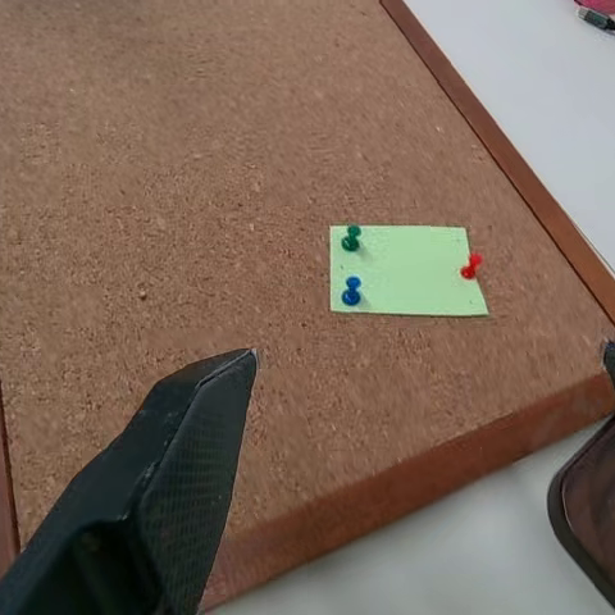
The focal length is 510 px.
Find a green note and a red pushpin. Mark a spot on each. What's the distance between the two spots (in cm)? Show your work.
Green note: at (409, 272), depth ~ 24.2 cm
Red pushpin: at (469, 268), depth ~ 24.5 cm
Difference in the image plane ~ 2.9 cm
Depth difference = 24.5 - 24.2 = 0.3 cm
Distance = sqrt(difference in the image plane**2 + depth difference**2) = sqrt(2.9**2 + 0.3**2) = 2.9 cm
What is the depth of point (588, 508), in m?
0.201
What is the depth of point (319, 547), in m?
0.174
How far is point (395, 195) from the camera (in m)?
0.266
